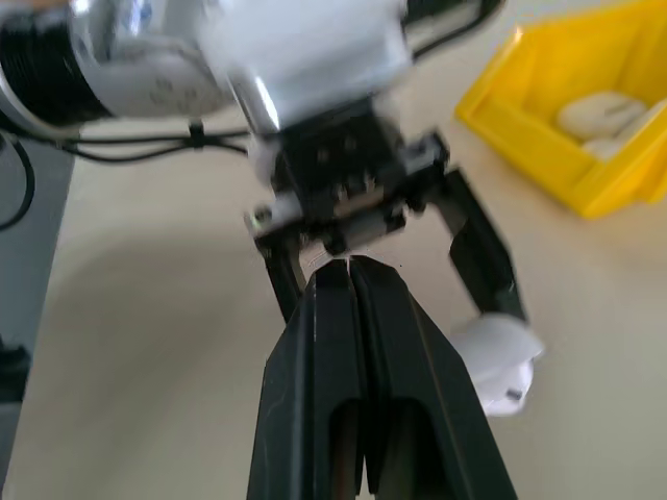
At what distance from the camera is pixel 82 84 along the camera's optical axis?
0.616 ft

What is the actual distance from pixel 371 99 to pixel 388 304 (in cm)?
6.9

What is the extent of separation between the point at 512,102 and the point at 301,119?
235 mm

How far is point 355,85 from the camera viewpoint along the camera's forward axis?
106mm

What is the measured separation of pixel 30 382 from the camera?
22.9 cm

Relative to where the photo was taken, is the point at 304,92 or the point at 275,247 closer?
the point at 304,92

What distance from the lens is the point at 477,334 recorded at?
135 mm

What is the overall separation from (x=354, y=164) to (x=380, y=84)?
27mm

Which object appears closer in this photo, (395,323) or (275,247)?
(395,323)

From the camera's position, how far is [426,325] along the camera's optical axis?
71 millimetres

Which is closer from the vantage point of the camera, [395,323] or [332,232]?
[395,323]

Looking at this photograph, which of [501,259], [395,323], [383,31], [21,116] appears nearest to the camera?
[395,323]

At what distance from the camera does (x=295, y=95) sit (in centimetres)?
10.3

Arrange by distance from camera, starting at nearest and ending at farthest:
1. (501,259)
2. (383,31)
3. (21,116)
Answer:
1. (383,31)
2. (501,259)
3. (21,116)

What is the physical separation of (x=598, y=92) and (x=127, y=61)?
33.6 centimetres

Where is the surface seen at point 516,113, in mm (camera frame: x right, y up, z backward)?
(123, 89, -264)

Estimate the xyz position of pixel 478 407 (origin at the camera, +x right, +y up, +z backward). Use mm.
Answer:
(23, -24, -61)

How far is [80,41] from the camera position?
0.573 feet

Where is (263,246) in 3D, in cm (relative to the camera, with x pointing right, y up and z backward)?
(-2.3, 0.1, -14.6)

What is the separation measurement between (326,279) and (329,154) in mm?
57

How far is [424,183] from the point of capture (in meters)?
0.150

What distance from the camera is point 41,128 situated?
21.1 centimetres

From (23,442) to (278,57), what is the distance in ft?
0.755
